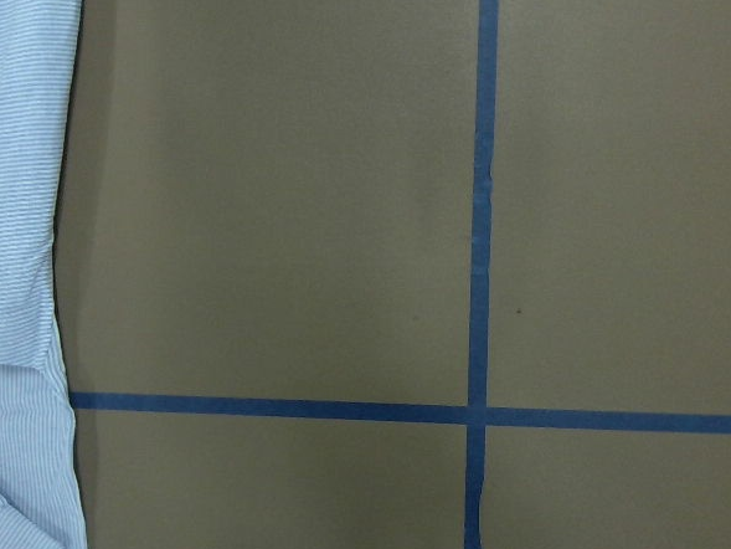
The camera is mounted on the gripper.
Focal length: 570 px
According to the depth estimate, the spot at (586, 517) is 0.309 m from the camera.
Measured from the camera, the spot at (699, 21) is 0.295 m away.
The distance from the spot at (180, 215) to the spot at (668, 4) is 0.282 m.
